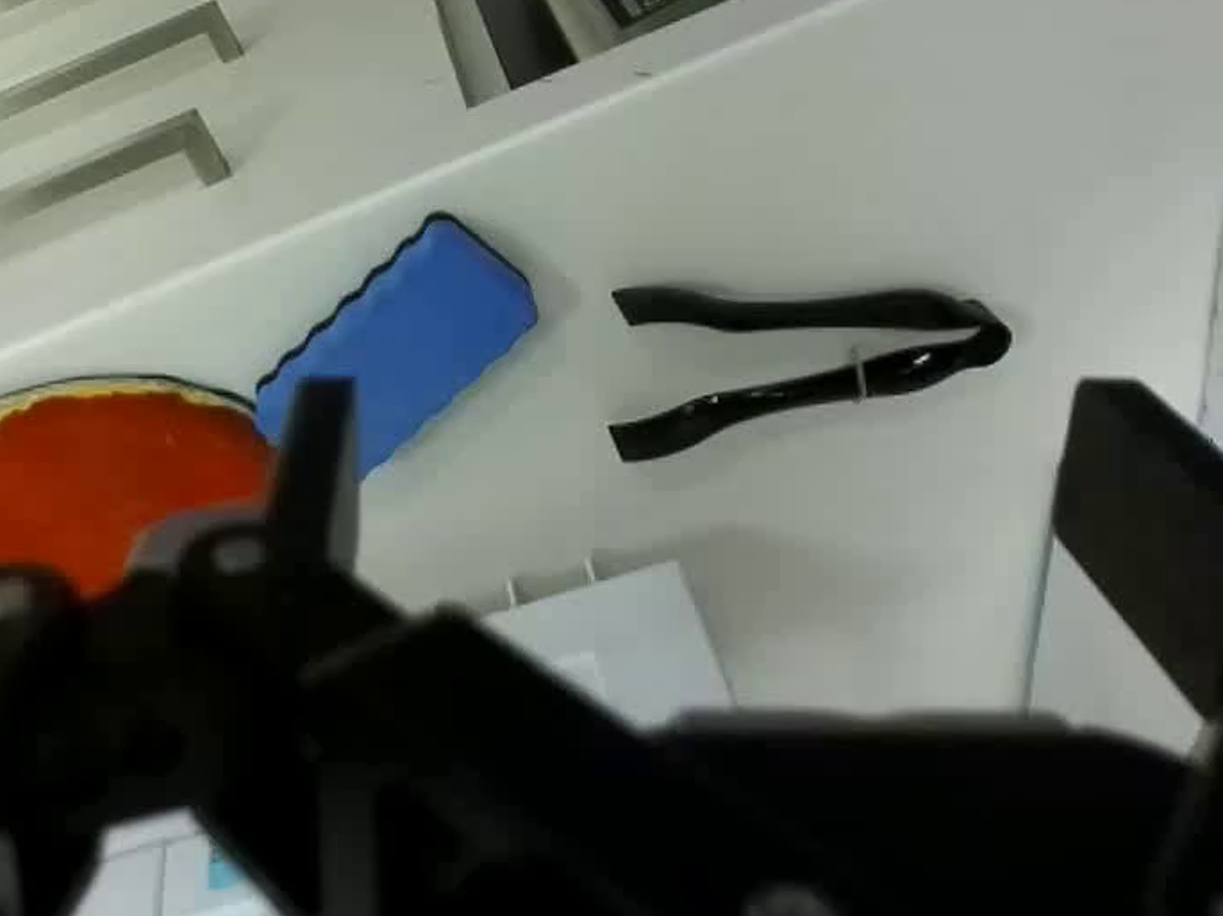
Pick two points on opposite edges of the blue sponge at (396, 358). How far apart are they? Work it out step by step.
Real size ≈ 5.7 cm
Edges: (342, 302), (444, 408)
Apparent size = sqrt((444 - 342)^2 + (408 - 302)^2) = 147 px
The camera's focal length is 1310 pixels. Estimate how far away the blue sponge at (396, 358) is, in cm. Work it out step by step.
Depth = focal length * real size / apparent size = 1310 * 5.7 / 147 = 50.8 cm
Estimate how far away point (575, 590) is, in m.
0.54
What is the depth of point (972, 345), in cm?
52.3
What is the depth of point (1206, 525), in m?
0.13
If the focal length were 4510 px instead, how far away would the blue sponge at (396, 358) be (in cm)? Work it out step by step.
Depth = focal length * real size / apparent size = 4510 * 5.7 / 147 = 174.9 cm
